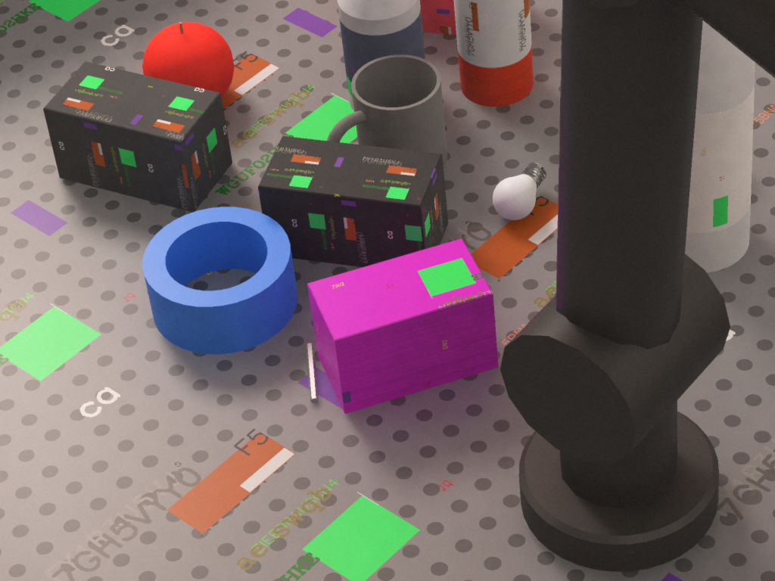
How far from the camera would you say the point at (740, 172) is? No need to be exact.
=> 5 feet
How far from the camera would you say the mug seen at (396, 106) is? No need to be exact.
=> 6 feet
How far from the camera would you say the box seen at (404, 325) is? No need to be exact.
=> 5 feet
How far from the camera would you say the point at (493, 364) is? No need to be exact.
=> 5 feet
How far from the camera would you say the point at (729, 66) is? No need to be exact.
=> 5 feet
